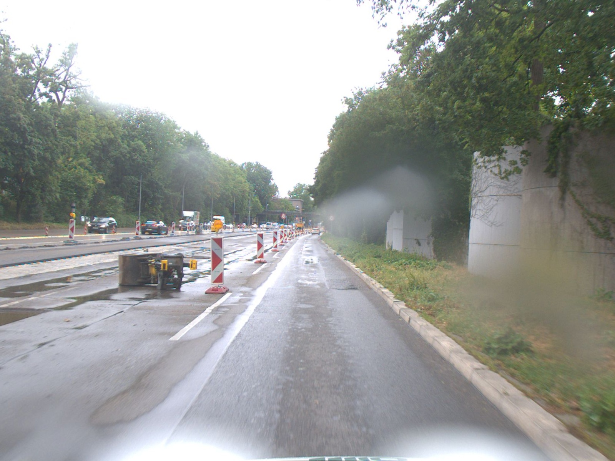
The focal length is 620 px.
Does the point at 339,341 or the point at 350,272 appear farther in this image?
the point at 350,272

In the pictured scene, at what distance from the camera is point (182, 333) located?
8.84 meters

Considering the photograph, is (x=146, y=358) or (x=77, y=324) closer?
(x=146, y=358)

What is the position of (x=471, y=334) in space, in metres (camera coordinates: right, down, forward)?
(2.18, 1.32, 8.18)

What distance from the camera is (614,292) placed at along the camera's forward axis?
13128mm

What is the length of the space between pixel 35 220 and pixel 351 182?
92.8 feet

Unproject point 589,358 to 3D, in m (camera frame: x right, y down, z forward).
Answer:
(3.13, 1.35, 6.81)

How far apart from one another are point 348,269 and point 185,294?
35.7 ft

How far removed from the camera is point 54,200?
2319 inches

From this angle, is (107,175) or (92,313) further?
(107,175)

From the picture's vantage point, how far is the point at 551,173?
15352 millimetres

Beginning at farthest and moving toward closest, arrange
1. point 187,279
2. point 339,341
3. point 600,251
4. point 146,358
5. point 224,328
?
point 187,279
point 600,251
point 224,328
point 339,341
point 146,358

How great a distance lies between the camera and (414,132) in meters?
28.0

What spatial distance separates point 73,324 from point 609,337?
7.50 m

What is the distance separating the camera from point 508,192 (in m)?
19.5

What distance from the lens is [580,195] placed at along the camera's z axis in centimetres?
1464

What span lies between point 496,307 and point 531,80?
7.91 meters

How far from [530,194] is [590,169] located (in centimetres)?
205

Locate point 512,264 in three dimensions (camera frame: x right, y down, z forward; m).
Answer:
(6.45, 1.03, 19.30)

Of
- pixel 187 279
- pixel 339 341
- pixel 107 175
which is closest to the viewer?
pixel 339 341

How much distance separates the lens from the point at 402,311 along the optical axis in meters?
11.4

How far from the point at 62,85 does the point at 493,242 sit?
50.3 metres

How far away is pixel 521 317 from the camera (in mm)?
9433
